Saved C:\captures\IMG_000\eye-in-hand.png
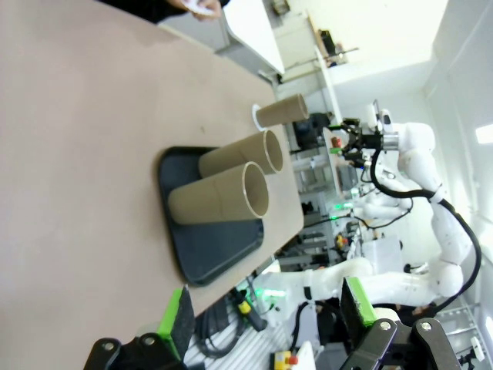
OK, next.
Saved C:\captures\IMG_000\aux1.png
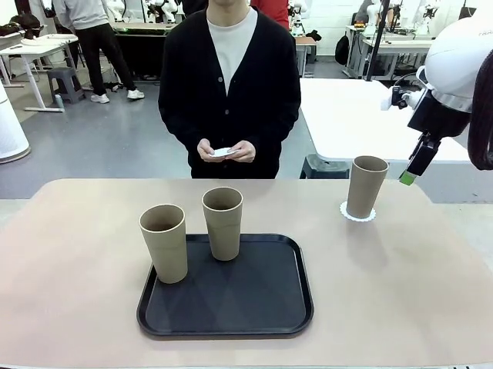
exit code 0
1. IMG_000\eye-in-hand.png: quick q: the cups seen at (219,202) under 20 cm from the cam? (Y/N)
N.
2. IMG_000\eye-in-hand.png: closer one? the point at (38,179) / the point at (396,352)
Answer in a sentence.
Between the point at (38,179) and the point at (396,352), the one closer to the camera is the point at (396,352).
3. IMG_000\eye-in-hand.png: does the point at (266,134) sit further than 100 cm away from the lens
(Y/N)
N.
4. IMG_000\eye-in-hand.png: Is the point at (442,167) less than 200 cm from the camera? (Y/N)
N.
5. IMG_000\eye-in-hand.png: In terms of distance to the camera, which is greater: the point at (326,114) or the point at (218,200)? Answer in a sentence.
Of the point at (326,114) and the point at (218,200), the one sitting further away is the point at (326,114).
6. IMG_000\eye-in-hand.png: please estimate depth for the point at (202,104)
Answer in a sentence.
The estimated depth of the point at (202,104) from the camera is 63.1 cm.
